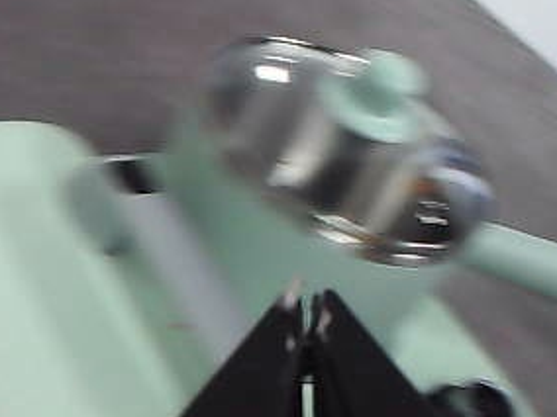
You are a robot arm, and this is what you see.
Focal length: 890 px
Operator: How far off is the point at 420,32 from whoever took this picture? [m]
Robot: 0.975 m.
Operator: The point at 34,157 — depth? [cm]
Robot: 40.9 cm.
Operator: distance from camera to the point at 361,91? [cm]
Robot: 40.7 cm.
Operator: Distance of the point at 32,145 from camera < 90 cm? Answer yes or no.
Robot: Yes.
